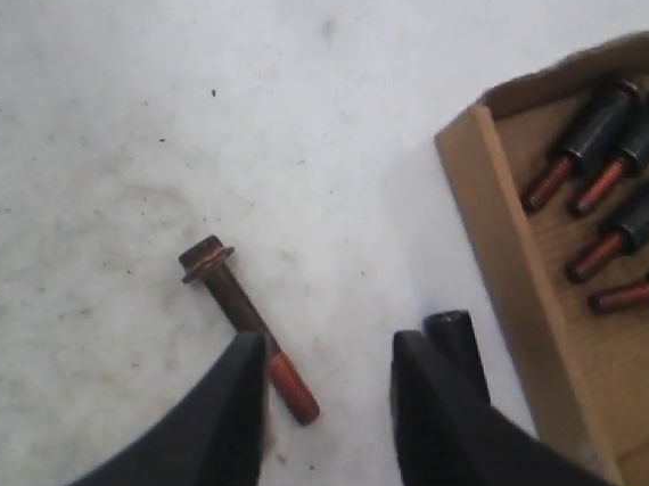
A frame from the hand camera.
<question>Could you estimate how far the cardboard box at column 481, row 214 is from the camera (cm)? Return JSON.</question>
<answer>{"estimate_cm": 21.0}</answer>
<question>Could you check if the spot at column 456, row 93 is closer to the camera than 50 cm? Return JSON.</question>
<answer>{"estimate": true}</answer>
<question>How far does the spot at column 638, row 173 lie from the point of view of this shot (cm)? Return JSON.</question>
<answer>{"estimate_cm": 23.5}</answer>
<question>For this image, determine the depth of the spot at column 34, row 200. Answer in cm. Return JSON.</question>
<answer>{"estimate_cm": 19.4}</answer>
